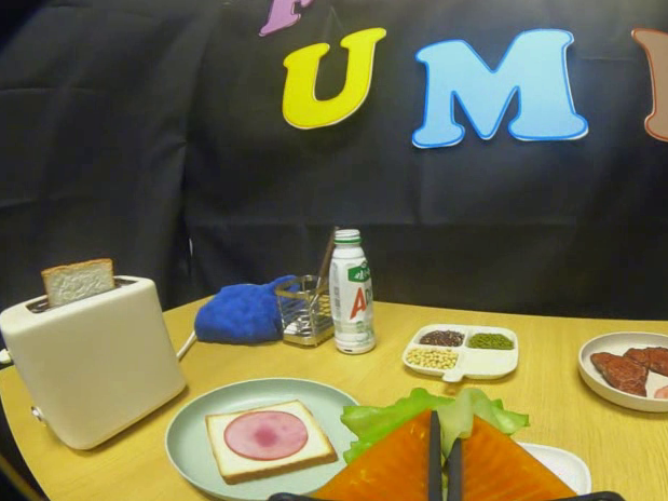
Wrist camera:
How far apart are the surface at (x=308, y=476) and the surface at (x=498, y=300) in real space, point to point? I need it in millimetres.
549 mm

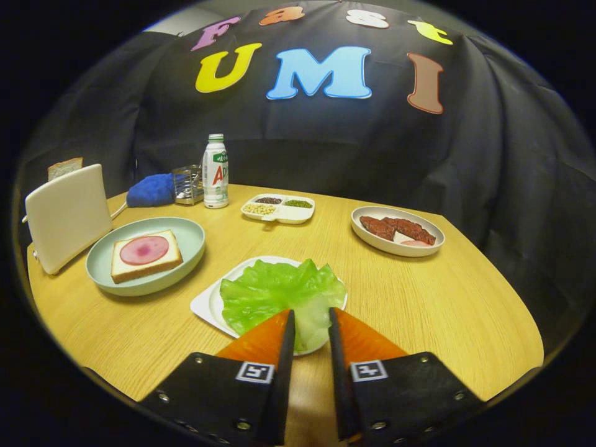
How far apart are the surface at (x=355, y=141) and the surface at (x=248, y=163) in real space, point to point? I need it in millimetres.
395 mm

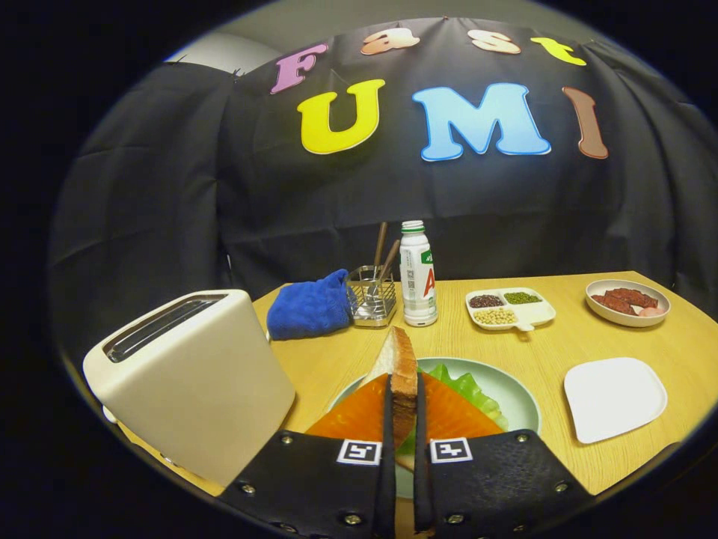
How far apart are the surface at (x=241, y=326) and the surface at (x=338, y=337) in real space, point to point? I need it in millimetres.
252 mm

